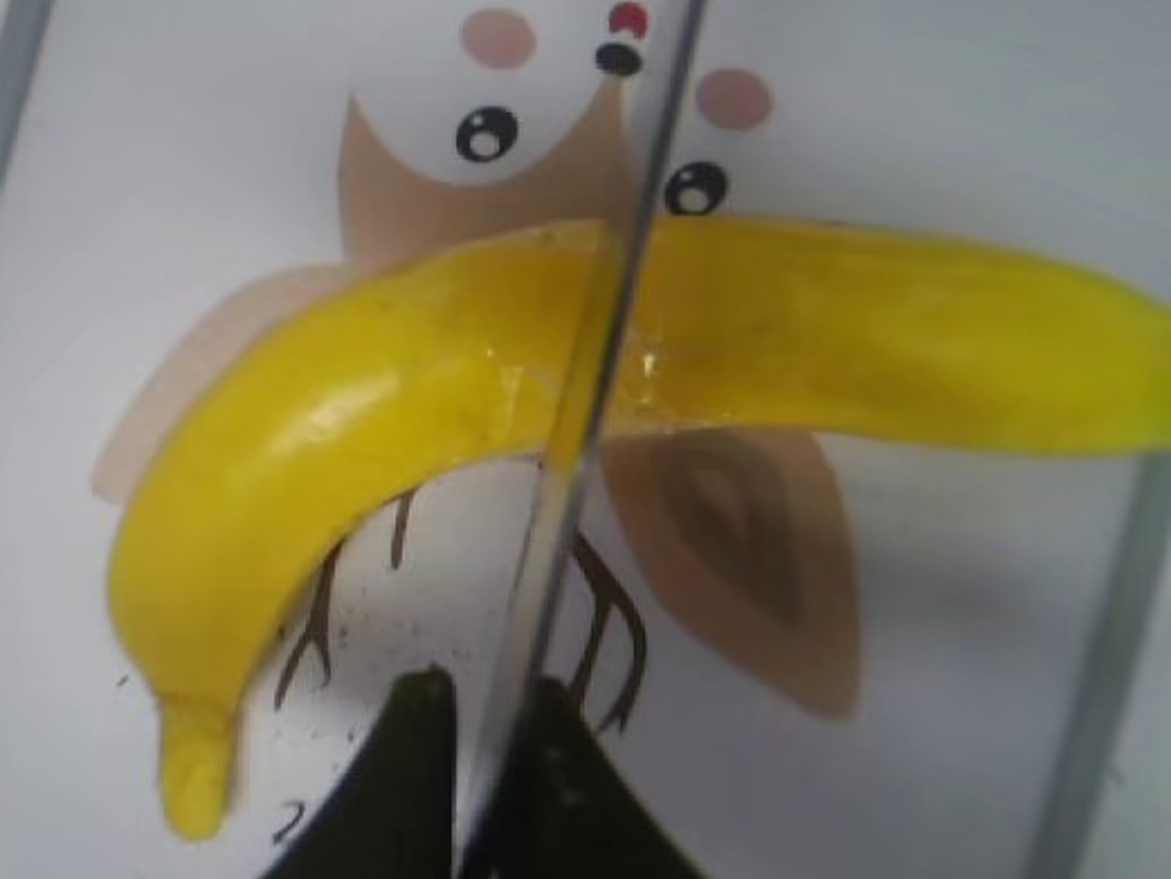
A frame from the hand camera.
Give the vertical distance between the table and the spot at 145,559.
0.027 m
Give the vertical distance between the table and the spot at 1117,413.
0.028 m
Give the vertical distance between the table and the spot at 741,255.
0.031 m
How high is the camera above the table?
0.192 m
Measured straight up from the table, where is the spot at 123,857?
0.000 m
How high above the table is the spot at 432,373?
0.035 m
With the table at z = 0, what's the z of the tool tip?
0.072 m
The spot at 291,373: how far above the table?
0.031 m
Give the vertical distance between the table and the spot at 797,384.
0.032 m
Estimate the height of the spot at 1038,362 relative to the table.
0.030 m
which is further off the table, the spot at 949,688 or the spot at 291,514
the spot at 291,514
